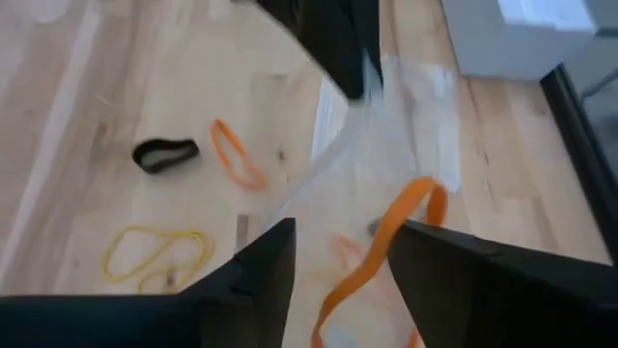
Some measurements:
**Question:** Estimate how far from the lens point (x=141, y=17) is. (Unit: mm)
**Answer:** 352 mm

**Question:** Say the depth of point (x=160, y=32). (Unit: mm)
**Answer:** 347 mm

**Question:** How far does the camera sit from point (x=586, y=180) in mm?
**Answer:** 329 mm

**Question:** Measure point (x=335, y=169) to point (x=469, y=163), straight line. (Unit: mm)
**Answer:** 145 mm

